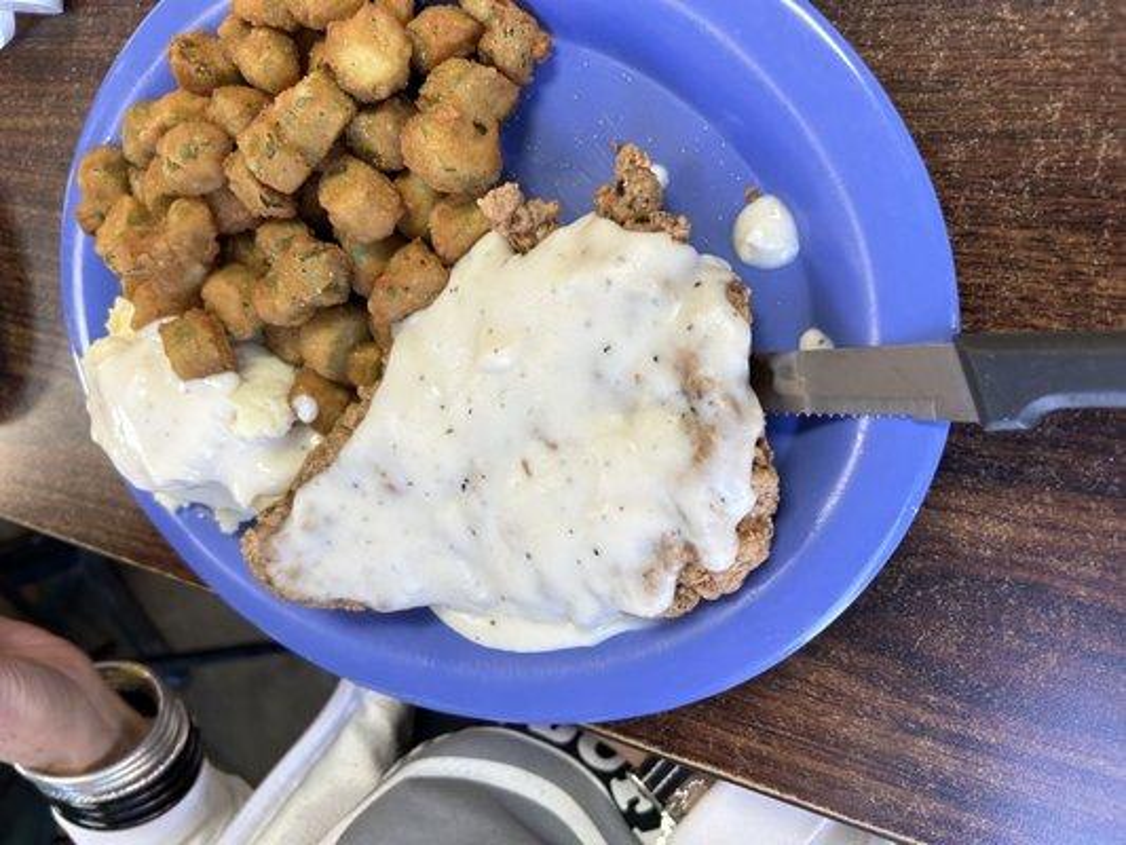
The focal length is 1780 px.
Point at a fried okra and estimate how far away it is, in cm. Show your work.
Position in the image: (296, 132)
Endpoints: (256, 176), (336, 87)
Apparent size = √((336 - 256)² + (176 - 87)²) = 120 px
Real size ≈ 3.4 cm
Distance = focal length · real size / apparent size = 1780 · 3.4 / 120 = 50.4 cm
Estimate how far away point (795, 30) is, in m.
0.492
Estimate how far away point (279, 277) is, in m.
0.514
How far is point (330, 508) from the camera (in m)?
0.530
